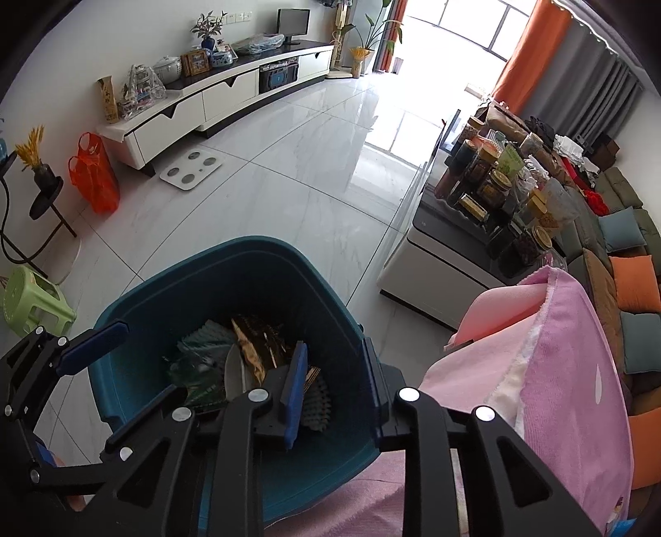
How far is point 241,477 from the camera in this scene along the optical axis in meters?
0.046

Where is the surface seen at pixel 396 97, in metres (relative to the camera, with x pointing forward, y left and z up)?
(2.016, -0.659, 1.944)

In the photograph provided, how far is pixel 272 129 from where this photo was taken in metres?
1.355

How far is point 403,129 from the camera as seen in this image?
166.2 cm

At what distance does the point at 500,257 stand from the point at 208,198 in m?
1.175

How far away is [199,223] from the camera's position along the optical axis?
0.950 metres

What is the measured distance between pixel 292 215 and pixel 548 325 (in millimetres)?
1028

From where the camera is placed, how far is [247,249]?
0.191m

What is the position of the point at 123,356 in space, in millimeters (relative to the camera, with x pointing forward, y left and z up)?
(153, 175, -59)

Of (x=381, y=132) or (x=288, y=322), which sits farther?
(x=381, y=132)

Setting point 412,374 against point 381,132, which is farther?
point 381,132

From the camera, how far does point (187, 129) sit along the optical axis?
104.6 centimetres

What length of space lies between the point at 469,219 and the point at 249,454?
77.6cm

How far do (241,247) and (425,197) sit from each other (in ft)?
2.001

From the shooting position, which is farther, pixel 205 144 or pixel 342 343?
pixel 205 144

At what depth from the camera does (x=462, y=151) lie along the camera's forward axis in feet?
2.514

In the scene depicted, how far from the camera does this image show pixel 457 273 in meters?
0.634

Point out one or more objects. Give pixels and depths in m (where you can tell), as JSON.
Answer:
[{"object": "trash", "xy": [230, 359], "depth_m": 0.223}, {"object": "orange bag", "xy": [92, 174]}, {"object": "pink blanket", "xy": [557, 352]}, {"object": "green stool", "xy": [32, 298]}, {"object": "low table", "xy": [437, 230], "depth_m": 0.598}, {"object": "white scale", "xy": [192, 165], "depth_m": 1.100}]
